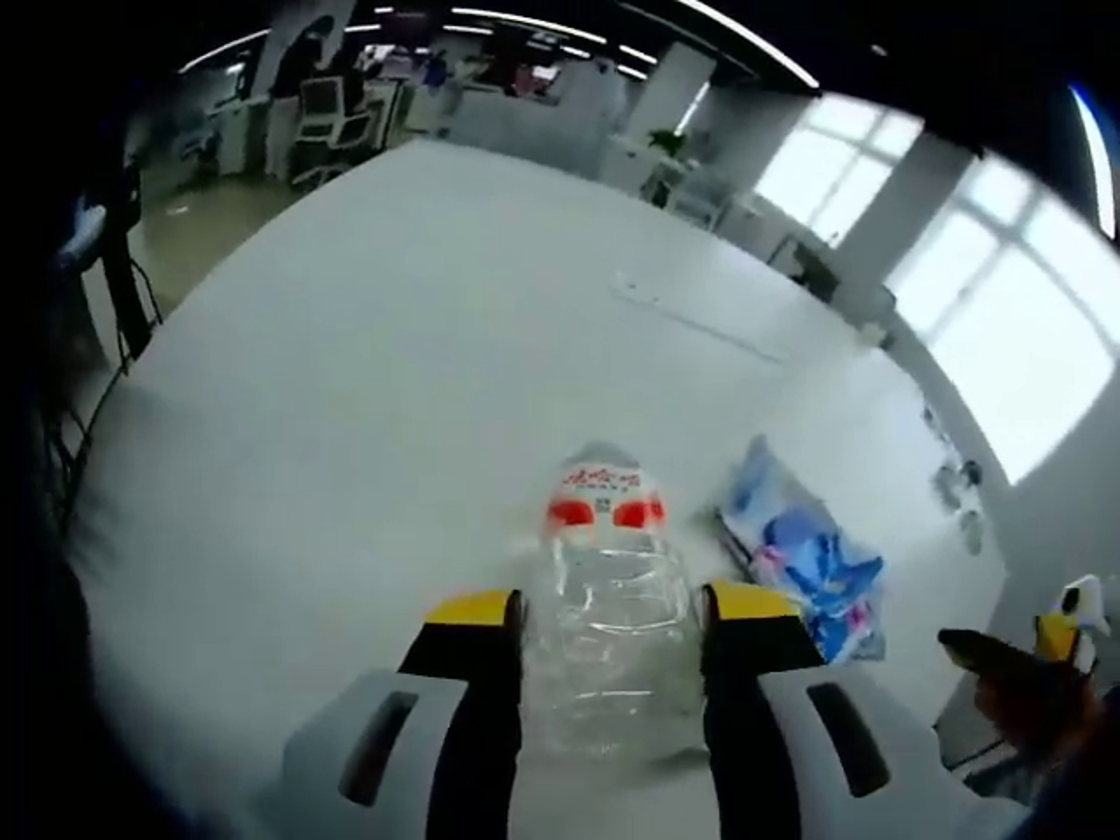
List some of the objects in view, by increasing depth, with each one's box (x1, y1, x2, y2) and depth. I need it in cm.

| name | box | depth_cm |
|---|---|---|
| blue plastic package | [719, 436, 886, 662] | 24.3 |
| green potted plant | [648, 130, 686, 158] | 261.7 |

